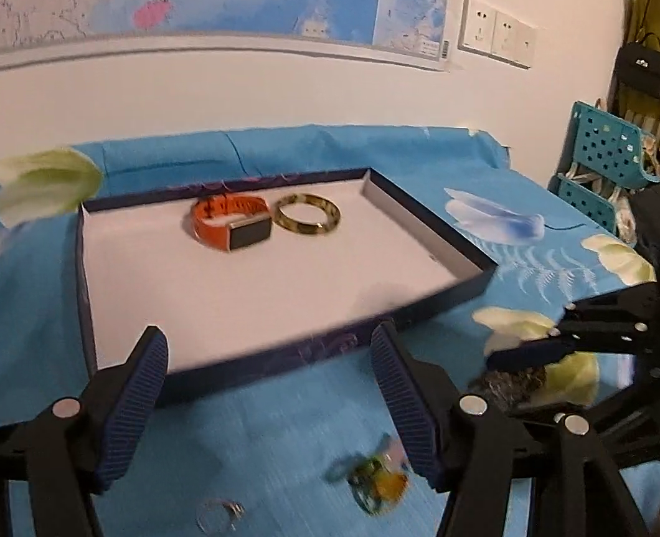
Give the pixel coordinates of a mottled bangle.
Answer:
(306, 214)

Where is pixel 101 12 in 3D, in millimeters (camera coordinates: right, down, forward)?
(-204, -237, 248)

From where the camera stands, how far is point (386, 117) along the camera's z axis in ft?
1.685

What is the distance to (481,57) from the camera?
1.786 ft

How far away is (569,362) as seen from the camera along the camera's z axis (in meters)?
0.258

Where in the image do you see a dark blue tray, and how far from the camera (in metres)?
(315,351), 0.214 metres

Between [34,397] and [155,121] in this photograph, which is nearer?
[34,397]

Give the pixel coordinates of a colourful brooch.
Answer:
[380, 479]

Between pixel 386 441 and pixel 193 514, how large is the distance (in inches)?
4.14

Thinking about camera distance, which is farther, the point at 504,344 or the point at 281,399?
the point at 504,344

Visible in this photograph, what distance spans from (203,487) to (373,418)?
98 millimetres

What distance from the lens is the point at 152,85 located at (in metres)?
0.321

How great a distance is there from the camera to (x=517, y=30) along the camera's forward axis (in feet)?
1.806

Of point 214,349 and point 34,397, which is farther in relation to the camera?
point 214,349

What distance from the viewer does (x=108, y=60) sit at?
0.281m

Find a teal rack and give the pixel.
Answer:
(601,167)

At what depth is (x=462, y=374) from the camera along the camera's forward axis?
240mm

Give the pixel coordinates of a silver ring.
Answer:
(220, 516)

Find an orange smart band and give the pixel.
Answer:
[230, 219]

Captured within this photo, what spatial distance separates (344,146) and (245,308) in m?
0.295

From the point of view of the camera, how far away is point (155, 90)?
0.327 m

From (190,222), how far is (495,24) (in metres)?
0.592

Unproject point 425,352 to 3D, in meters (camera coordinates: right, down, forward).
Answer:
(0.066, 0.057, 0.250)
